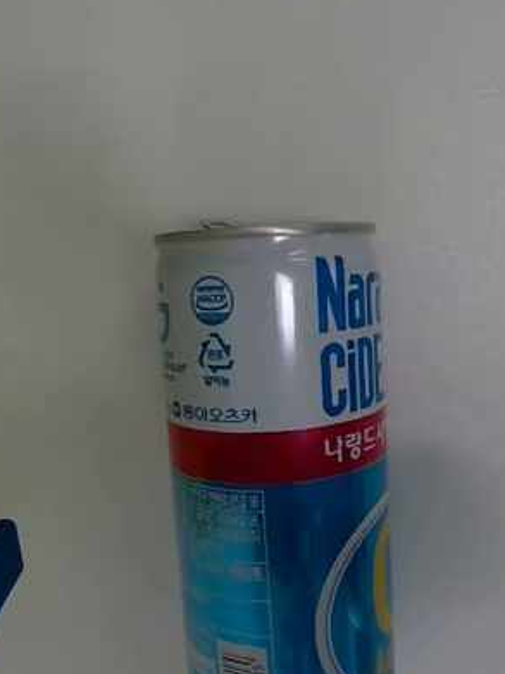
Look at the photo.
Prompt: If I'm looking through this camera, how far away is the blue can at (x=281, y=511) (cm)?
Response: 14.1 centimeters.

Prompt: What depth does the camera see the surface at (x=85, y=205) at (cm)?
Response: 19.4 centimeters.

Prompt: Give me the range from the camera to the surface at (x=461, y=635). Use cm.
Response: 18.7 centimeters.

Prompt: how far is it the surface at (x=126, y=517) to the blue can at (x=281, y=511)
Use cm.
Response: 7.8 centimeters.

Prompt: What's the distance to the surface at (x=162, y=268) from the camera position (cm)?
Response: 14.6 centimeters.

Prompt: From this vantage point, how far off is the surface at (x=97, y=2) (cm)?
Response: 18.6 centimeters.

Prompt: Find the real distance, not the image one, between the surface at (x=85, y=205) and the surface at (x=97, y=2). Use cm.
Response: 5.5 centimeters.

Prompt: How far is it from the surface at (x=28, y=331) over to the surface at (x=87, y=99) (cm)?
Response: 6.9 centimeters.

